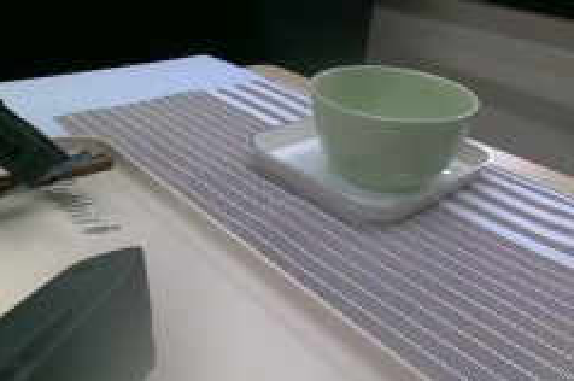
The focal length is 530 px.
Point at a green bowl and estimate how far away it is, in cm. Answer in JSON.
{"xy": [379, 136], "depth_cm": 33.2}
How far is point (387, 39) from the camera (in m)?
1.749
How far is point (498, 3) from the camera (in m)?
1.391
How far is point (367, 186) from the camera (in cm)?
37.3
